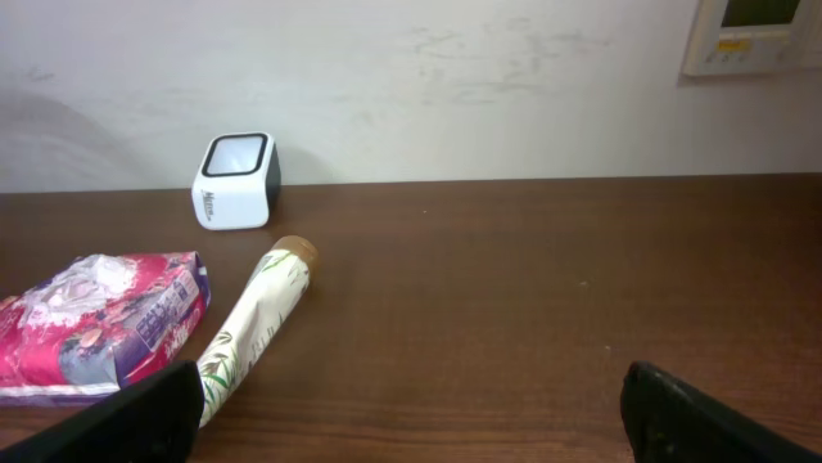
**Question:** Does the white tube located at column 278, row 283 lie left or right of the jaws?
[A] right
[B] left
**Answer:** B

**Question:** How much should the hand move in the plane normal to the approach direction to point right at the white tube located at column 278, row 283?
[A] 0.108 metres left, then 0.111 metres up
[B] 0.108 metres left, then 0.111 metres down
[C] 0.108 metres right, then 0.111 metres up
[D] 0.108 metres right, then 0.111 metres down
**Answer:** B

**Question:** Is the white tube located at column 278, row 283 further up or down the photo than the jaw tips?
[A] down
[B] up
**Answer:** B

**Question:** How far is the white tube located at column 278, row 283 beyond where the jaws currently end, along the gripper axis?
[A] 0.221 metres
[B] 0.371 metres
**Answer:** A

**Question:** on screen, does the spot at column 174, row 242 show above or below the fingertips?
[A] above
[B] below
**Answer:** A

